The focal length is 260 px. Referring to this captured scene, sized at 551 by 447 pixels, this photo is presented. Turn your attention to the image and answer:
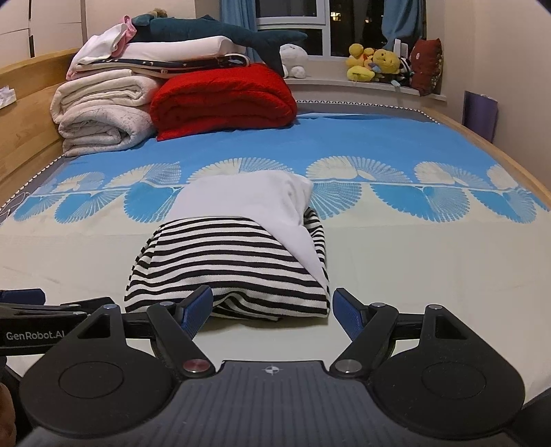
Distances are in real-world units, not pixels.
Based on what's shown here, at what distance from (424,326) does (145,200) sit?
0.615m

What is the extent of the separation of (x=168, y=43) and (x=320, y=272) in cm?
111.1

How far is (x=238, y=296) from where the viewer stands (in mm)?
276

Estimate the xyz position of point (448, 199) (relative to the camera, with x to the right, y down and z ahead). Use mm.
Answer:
(409, -73, 497)

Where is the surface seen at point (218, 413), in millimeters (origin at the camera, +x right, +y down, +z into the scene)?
(-11, 36, 41)

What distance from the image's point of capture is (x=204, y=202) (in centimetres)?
38.6

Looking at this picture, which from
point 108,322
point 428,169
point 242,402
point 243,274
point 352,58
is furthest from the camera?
point 352,58

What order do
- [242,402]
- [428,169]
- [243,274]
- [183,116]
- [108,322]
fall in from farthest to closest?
[183,116] > [428,169] > [243,274] > [108,322] > [242,402]

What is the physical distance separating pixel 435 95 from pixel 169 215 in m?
1.594

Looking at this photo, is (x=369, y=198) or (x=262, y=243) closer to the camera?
(x=262, y=243)

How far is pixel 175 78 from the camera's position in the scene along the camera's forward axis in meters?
0.854

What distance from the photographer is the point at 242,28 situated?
2.797 feet

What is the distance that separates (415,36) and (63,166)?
2407 mm

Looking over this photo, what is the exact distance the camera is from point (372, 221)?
451 millimetres

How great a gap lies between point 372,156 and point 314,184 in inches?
10.10

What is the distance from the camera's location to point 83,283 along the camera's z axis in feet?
1.171

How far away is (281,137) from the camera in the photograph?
845 millimetres

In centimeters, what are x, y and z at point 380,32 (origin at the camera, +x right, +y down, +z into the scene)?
(86.4, -160.7, 148.4)

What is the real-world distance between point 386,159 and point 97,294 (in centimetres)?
76.1

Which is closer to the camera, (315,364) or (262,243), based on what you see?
(315,364)

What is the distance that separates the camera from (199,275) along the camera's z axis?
0.277 meters

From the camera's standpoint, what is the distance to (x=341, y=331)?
0.282 meters

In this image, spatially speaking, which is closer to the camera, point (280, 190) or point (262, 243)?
point (262, 243)
